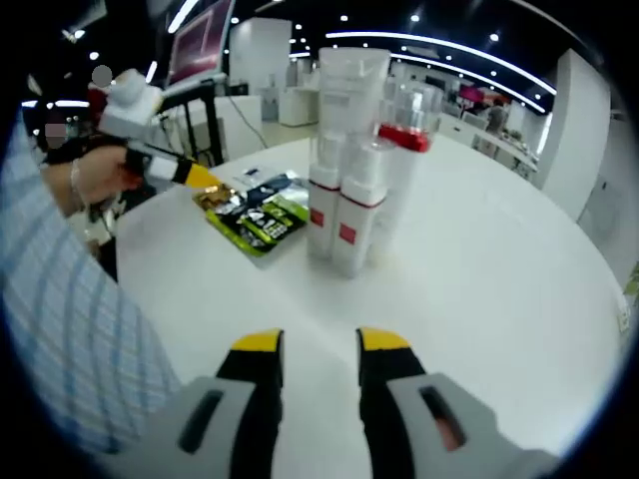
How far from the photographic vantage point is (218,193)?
0.289 meters

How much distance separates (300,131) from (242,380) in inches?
126.39

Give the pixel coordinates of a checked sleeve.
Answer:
(69, 329)

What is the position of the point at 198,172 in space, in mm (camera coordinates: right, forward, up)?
(-143, 207, 78)

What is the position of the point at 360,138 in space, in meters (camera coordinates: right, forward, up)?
(0.028, 0.130, 0.069)

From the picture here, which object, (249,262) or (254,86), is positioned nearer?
(249,262)

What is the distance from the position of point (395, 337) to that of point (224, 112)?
6.344 ft

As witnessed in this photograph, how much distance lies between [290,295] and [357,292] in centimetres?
6.0

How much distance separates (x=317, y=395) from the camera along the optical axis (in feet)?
0.383

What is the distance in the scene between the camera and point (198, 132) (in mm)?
1430

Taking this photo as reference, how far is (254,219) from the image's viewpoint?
0.245 metres

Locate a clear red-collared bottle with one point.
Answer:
(403, 151)

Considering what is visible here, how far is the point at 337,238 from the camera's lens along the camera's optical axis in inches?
6.73

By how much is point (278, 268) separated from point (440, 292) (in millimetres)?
165

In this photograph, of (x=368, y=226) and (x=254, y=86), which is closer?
(x=368, y=226)

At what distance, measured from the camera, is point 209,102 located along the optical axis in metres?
0.484

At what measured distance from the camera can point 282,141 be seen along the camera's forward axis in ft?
7.912

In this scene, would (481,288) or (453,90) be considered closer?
(481,288)

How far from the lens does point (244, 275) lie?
19.0 cm
